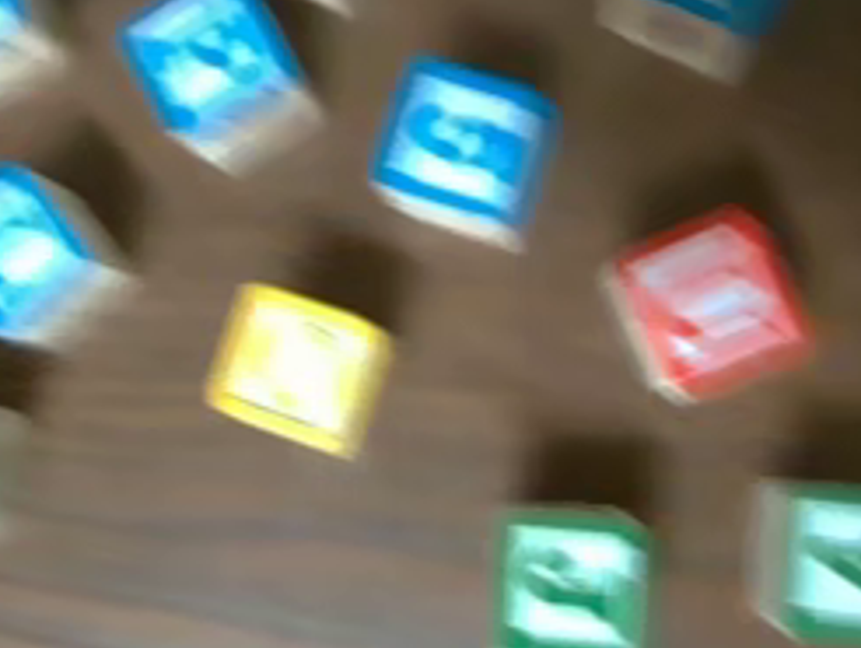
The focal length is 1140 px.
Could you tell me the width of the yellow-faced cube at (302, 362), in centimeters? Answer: 3.6 centimeters
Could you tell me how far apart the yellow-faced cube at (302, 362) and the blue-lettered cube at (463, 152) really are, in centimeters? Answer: 5.8 centimeters
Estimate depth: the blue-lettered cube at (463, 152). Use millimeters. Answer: 248 millimeters
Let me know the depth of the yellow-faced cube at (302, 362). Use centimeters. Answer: 25.2 centimeters
